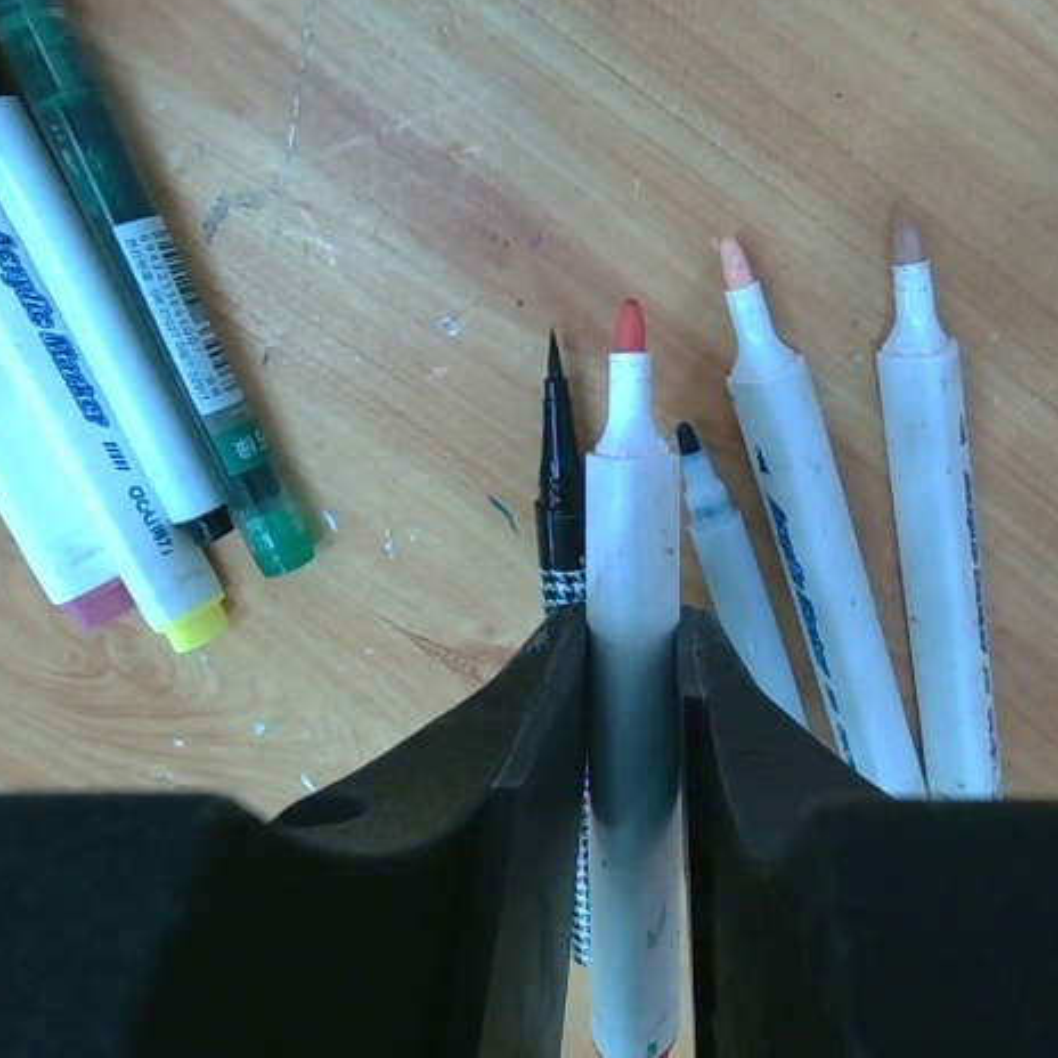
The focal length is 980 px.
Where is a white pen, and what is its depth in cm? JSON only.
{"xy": [774, 395], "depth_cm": 14.9}
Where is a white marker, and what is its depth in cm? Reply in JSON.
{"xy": [922, 386], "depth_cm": 14.9}
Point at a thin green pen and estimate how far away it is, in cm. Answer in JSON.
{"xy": [17, 14], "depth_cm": 13.4}
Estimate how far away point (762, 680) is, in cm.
17.0
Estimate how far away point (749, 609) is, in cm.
16.6
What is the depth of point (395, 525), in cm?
16.8
